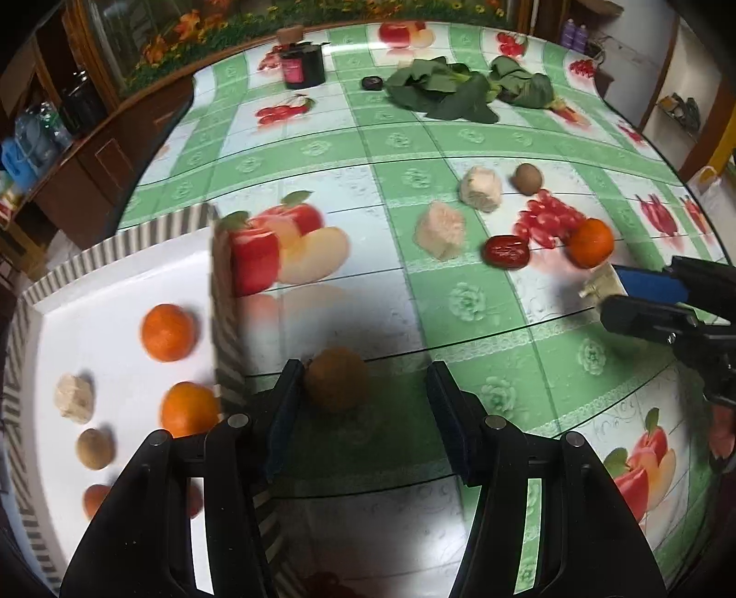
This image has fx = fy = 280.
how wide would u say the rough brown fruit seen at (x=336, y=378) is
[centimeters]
2.7
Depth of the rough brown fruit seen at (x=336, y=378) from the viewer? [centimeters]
10.8
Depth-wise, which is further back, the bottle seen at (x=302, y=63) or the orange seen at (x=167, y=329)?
bottle
